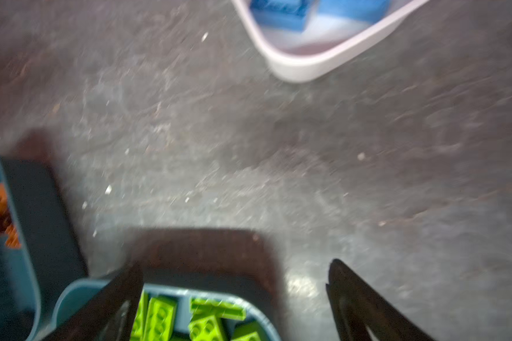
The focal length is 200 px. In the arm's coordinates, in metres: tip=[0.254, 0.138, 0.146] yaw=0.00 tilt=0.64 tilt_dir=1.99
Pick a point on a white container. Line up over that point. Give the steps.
White container: pixel (330, 31)
Going straight down, the gripper lands at: (265, 222)
Gap right in the image ≈ 0.076 m
Gap up in the image ≈ 0.195 m
Image right, in the arm's axes = (cos(yaw), sin(yaw)) = (cos(0.00), sin(0.00)) = (1.000, 0.000)
Image up, in the arm's axes = (-sin(yaw), cos(yaw)) = (0.000, 1.000)
Move = gap right × image right + gap up × image up = 0.076 × (1.000, 0.000) + 0.195 × (0.000, 1.000) = (0.076, 0.195) m
New position = tip + move = (0.254, 0.138) + (0.076, 0.195) = (0.330, 0.333) m
Distance to move = √(0.076² + 0.195²) = 0.209 m
Lined up before moving (within 0.02 m)? 0.209 ≥ 0.02, so no
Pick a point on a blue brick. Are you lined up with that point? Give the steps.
Blue brick: pixel (361, 5)
Going straight down, the gripper lands at: (265, 222)
Gap right in the image ≈ 0.101 m
Gap up in the image ≈ 0.200 m
Image right, in the arm's axes = (cos(yaw), sin(yaw)) = (cos(0.00), sin(0.00)) = (1.000, 0.000)
Image up, in the arm's axes = (-sin(yaw), cos(yaw)) = (0.000, 1.000)
Move = gap right × image right + gap up × image up = 0.101 × (1.000, 0.000) + 0.200 × (0.000, 1.000) = (0.101, 0.200) m
New position = tip + move = (0.254, 0.138) + (0.101, 0.200) = (0.355, 0.338) m
Distance to move = √(0.101² + 0.200²) = 0.224 m
Lined up (within 0.02 m)? 0.224 ≥ 0.02, so no
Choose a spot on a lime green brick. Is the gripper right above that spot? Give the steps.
Lime green brick: pixel (202, 306)
Going straight down, the gripper lands at: (265, 222)
Gap right in the image ≈ -0.070 m
Gap up in the image ≈ -0.089 m
Image right, in the arm's axes = (cos(yaw), sin(yaw)) = (cos(0.00), sin(0.00)) = (1.000, 0.000)
Image up, in the arm's axes = (-sin(yaw), cos(yaw)) = (0.000, 1.000)
Move = gap right × image right + gap up × image up = -0.070 × (1.000, 0.000) + (-0.089) × (0.000, 1.000) = (-0.070, -0.089) m
New position = tip + move = (0.254, 0.138) + (-0.070, -0.089) = (0.184, 0.049) m
Distance to move = √((-0.070)² + (-0.089)²) = 0.113 m
Lined up (within 0.02 m)? 0.113 ≥ 0.02, so no
